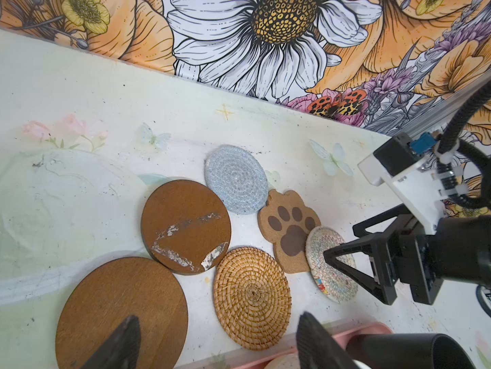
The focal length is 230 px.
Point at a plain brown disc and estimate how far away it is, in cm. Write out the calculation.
Position in the image: (131, 285)
Endpoints: (64, 306), (183, 343)
Apparent size = sqrt((183 - 64)^2 + (343 - 306)^2) = 125 px
Real size ≈ 10.8 cm
Distance from the camera = focal length * real size / apparent size = 230 * 10.8 / 125 = 19.9 cm
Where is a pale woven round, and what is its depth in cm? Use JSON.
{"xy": [252, 289], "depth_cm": 27.7}
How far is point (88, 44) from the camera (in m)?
0.35
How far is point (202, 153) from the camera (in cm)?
34.1
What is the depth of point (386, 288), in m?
0.23
